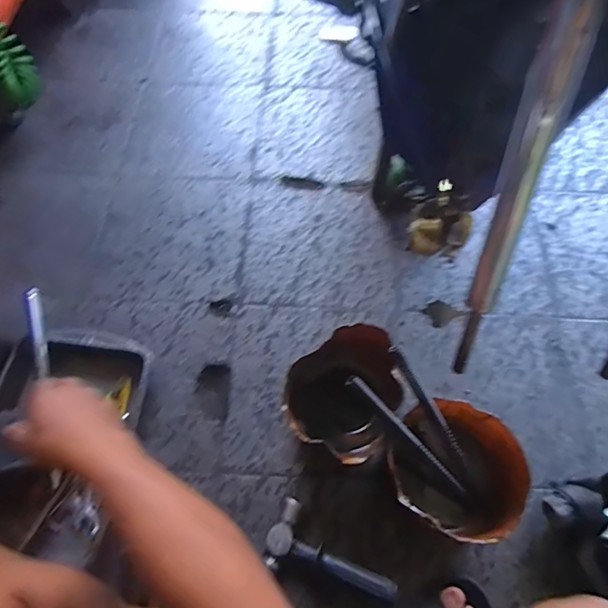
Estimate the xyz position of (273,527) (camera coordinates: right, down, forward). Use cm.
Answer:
(-4.6, 33.1, 65.9)

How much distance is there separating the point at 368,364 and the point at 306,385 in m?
0.11

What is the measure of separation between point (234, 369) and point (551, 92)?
63.6cm

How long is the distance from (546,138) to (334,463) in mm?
568

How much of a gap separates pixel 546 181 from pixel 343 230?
46.7 centimetres

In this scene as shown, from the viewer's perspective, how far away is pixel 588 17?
251 millimetres

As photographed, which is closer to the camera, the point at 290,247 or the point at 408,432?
the point at 408,432

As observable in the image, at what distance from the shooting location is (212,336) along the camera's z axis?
815 millimetres

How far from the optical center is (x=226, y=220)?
2.995 feet

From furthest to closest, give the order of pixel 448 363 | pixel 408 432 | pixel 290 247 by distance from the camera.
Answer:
1. pixel 290 247
2. pixel 448 363
3. pixel 408 432

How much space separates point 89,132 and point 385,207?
0.72 meters

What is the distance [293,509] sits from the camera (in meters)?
0.67

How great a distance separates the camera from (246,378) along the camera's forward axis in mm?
781

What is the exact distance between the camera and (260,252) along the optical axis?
88.5 cm

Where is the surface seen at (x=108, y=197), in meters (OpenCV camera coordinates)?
(-0.424, -0.231, 0.945)

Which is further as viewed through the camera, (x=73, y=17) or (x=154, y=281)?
(x=73, y=17)

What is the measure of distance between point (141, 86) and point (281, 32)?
0.40m

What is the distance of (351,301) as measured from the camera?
2.754 feet

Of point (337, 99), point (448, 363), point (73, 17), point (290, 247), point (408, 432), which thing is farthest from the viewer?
point (73, 17)

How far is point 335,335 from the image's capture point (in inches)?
27.27

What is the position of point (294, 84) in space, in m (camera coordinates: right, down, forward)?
(-0.024, -0.543, 1.073)

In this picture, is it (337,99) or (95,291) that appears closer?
(95,291)

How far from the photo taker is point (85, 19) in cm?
116.5
